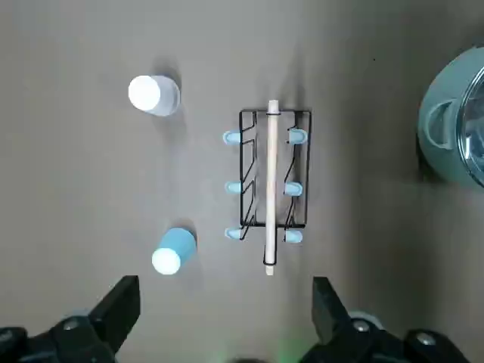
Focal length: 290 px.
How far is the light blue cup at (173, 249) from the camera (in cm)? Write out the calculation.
Real size ≈ 10.1 cm
Edge pixels: (155, 269), (190, 232)
Size in pixels = √((190 − 155)² + (269 − 232)²) = 51 px
Distance = focal length × real size ÷ size in pixels = 290 × 10.1 ÷ 51 = 57.4 cm
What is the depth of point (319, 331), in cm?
12.3
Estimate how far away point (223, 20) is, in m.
0.526
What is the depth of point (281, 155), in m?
0.569
